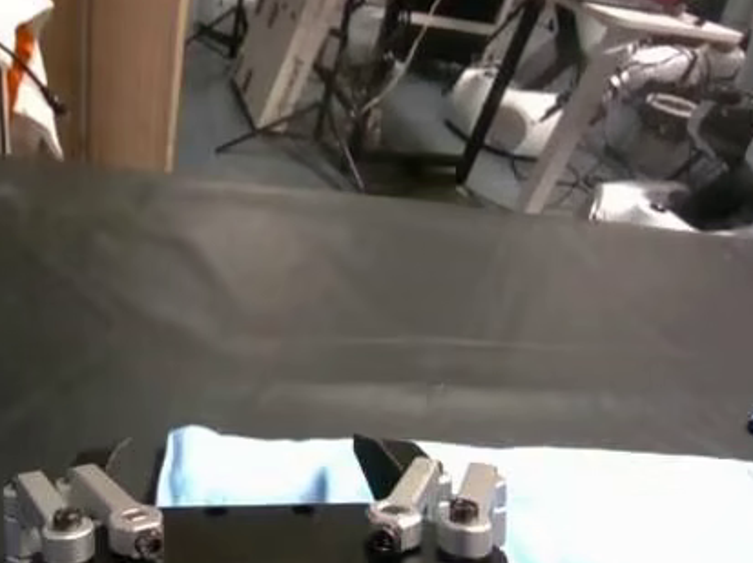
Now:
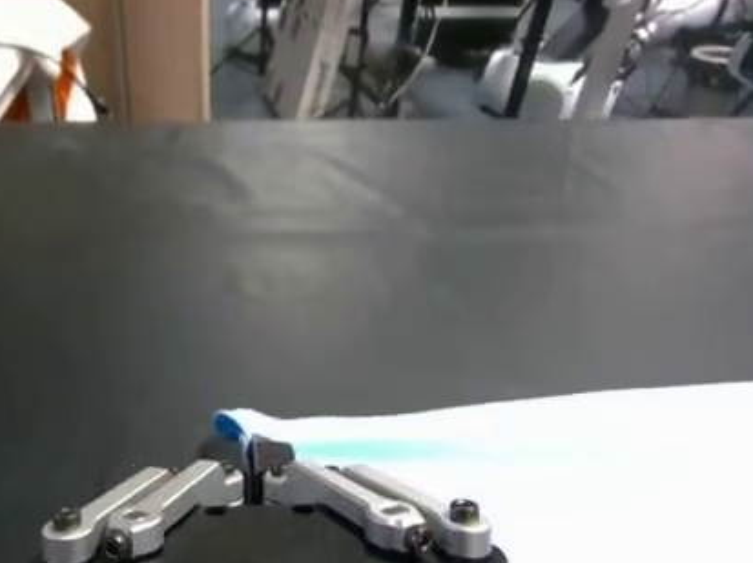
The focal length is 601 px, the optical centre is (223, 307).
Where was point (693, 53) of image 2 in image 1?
[648, 99]
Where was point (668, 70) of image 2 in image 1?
[622, 110]
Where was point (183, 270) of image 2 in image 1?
[141, 432]
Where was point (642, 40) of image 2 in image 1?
[614, 88]
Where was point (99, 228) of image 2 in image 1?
[34, 344]
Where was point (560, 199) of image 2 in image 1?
[592, 343]
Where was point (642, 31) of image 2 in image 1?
[615, 79]
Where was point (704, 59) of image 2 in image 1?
[660, 108]
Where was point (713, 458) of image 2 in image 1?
out of view
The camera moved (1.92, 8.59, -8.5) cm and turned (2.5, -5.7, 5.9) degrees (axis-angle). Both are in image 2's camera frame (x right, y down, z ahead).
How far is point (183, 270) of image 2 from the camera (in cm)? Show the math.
In image 1: (141, 432)
Lens distortion: small
Without the rotation = (141, 432) rotated by (-2.5, 5.7, -5.9) degrees = (215, 463)
Disparity in y = 463 - 270 = 193 px
Pixels from centre = 463 - 307 = 156 px
Depth = (focal length * move down - pixels from centre * move ahead) / disparity = (601 * 8.59 - 156 * (-8.5)) / 193 = (5162.59 - (-1326)) / 193 = 6488.59 / 193 = 33.6 cm
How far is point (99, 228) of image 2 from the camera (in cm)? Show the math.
In image 1: (34, 344)
Lens distortion: small
Without the rotation = (34, 344) rotated by (-2.5, 5.7, -5.9) degrees = (103, 385)
Disparity in y = 385 - 228 = 157 px
Pixels from centre = 385 - 307 = 78 px
Depth = (focal length * move down - pixels from centre * move ahead) / disparity = (601 * 8.59 - 78 * (-8.5)) / 157 = (5162.59 - (-663)) / 157 = 5825.59 / 157 = 37.1 cm
